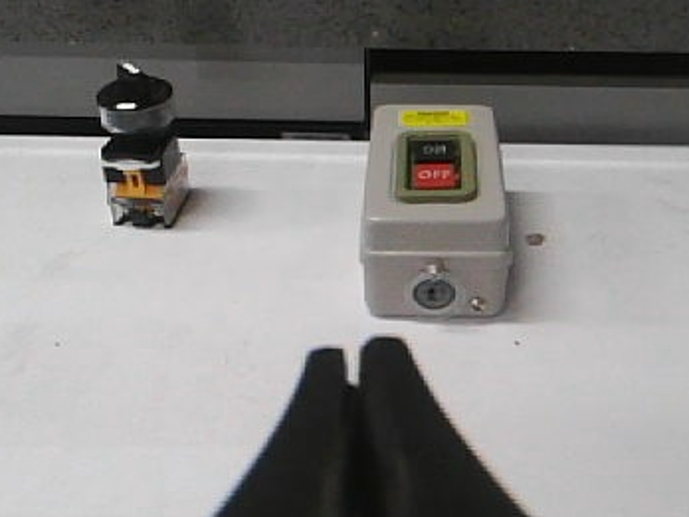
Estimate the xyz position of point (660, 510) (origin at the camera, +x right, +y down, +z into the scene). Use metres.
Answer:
(0.100, 0.079, 0.321)

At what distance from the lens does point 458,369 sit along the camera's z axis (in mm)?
377

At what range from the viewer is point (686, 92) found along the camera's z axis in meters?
0.499

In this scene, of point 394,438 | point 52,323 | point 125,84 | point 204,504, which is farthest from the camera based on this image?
point 125,84

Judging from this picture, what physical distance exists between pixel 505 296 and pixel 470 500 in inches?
13.26

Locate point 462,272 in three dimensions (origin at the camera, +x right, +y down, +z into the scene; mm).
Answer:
(46, 5, 383)

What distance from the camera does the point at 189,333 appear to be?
1.315ft

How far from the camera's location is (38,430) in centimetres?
36.0

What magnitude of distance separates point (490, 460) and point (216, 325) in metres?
0.126

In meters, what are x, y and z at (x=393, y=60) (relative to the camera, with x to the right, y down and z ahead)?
(0.026, -0.105, 0.508)

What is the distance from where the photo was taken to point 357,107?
529 mm

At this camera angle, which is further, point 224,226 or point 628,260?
point 224,226

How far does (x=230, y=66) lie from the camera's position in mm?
518

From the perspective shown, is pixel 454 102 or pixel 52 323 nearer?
pixel 52 323

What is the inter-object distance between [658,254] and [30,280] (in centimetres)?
27.7

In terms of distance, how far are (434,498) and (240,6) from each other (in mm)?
430

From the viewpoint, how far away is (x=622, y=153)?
0.509 meters

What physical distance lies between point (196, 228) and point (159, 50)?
4.37 inches

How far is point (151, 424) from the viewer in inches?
14.18

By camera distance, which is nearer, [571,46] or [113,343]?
[113,343]

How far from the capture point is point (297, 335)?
15.65 inches

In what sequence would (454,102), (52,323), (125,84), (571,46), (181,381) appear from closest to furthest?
(181,381) → (52,323) → (125,84) → (571,46) → (454,102)

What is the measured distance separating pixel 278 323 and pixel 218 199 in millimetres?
103
